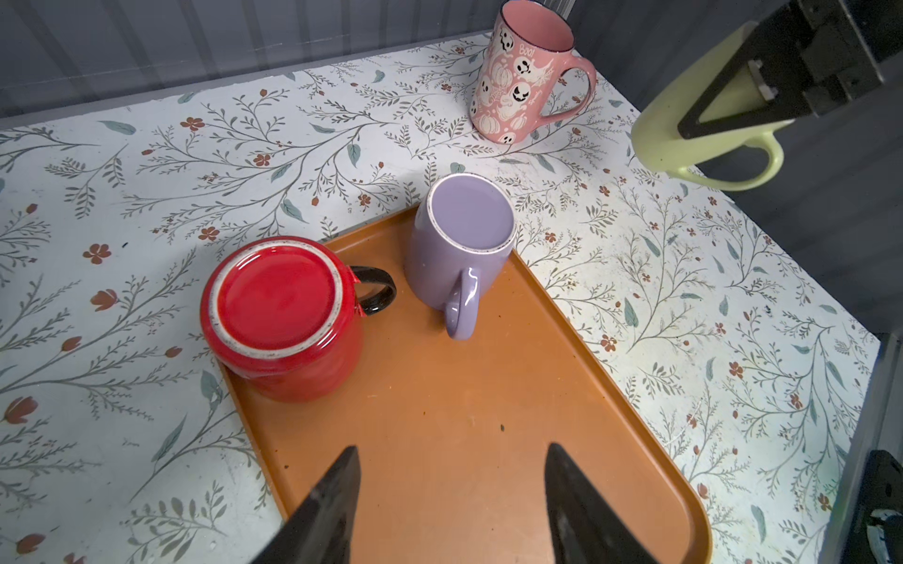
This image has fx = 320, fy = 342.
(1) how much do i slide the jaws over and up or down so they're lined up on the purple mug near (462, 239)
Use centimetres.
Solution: The offset is 1.0 cm right and 1.0 cm up.
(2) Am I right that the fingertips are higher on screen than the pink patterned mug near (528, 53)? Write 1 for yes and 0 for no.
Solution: 0.
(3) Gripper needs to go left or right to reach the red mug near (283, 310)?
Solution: Left, no doubt.
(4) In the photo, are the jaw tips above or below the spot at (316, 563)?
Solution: In the photo, the jaw tips are above the spot at (316, 563).
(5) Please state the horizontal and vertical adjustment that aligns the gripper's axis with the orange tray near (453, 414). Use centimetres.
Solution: The alignment correction needed for the orange tray near (453, 414) in the tool frame is 0.3 cm right and 11.9 cm down.
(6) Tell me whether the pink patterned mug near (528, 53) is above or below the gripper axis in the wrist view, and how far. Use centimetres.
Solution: 13.7 cm up in the wrist view.
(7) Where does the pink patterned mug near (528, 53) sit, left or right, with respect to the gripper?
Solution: The answer is right.
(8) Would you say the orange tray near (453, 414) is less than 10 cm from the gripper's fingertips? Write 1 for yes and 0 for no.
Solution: 0
